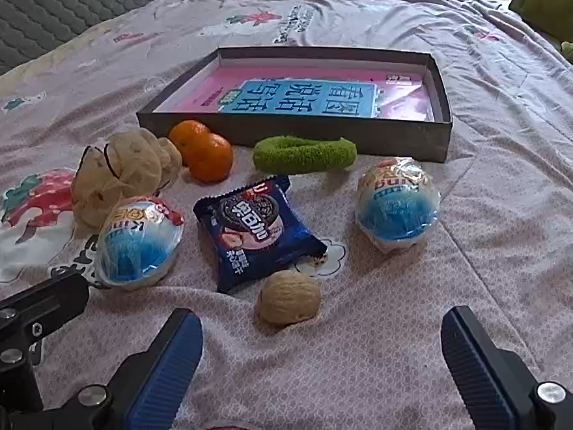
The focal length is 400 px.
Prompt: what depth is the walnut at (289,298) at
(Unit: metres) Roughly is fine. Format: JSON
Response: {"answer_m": 0.20}

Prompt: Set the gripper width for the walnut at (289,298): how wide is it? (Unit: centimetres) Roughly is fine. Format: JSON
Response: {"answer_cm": 3}

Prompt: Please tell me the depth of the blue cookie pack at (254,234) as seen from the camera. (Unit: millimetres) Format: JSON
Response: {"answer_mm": 236}

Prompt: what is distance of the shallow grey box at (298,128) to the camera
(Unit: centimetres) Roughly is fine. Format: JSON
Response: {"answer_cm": 34}

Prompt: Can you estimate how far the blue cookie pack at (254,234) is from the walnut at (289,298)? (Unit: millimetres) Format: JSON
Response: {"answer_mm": 54}

